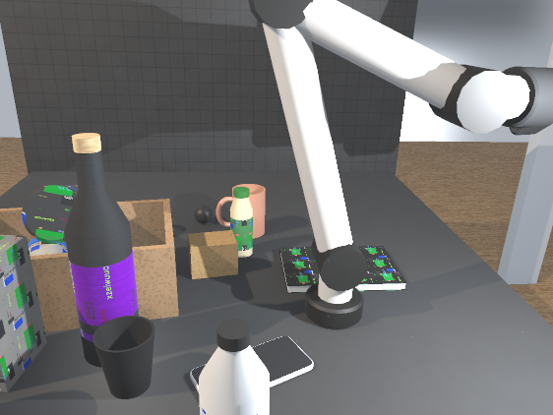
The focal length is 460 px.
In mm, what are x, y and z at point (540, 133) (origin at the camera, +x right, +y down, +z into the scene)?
(1229, -346, 2125)

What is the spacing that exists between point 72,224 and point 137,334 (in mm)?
161

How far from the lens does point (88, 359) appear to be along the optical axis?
2.024 ft

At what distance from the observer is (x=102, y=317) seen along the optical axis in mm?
583

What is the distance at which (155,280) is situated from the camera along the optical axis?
689 millimetres

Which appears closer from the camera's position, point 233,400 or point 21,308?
point 233,400

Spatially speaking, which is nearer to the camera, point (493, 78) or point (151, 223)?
point (493, 78)

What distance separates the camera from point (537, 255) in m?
2.374

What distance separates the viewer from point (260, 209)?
0.969 meters

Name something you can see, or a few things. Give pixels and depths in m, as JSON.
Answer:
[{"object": "bottle", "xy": [242, 220], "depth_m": 0.873}, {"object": "box", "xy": [213, 254], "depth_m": 0.813}, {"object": "jar", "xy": [48, 212], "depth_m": 0.684}]

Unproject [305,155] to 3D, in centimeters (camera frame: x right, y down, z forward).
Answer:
(3.8, -6.8, 61.1)

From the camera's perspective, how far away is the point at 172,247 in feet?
2.217

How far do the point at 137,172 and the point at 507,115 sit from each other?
1.090m

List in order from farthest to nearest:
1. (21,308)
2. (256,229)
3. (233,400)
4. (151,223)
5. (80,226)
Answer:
(256,229) > (151,223) > (21,308) > (80,226) > (233,400)

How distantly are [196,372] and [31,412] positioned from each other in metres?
0.190

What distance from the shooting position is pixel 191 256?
804 millimetres

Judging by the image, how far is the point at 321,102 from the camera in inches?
23.31

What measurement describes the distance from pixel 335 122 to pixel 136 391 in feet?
3.297
